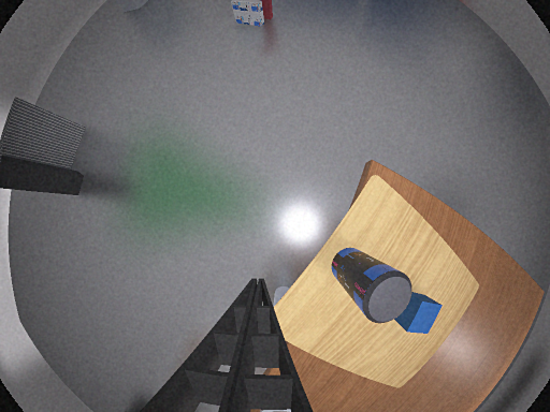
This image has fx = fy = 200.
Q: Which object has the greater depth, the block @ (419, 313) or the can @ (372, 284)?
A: It's the block.
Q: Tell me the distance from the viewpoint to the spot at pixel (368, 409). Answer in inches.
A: Its depth is about 10.4 in.
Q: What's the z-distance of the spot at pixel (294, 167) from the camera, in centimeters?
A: I'd estimate 100.6 cm.
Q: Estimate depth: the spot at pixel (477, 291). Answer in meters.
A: I'd say 0.262 m.
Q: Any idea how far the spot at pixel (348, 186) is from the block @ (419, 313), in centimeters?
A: Approximately 83.2 cm.
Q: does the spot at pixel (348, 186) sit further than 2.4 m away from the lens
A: nope
